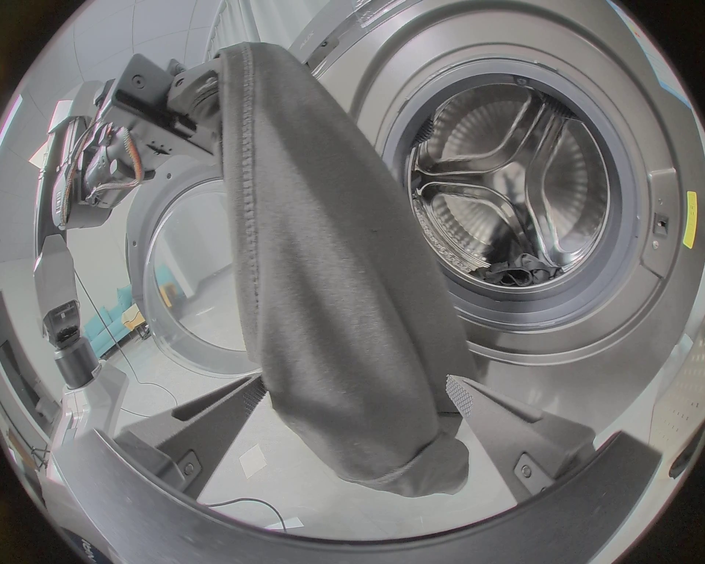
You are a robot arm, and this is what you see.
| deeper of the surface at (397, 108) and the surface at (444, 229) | surface at (444, 229) |
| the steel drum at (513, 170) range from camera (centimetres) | 30 |
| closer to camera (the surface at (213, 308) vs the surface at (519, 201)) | surface at (213, 308) |
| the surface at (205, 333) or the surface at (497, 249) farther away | surface at (497, 249) |
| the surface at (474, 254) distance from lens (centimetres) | 50 |
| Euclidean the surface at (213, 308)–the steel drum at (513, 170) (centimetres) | 66 |
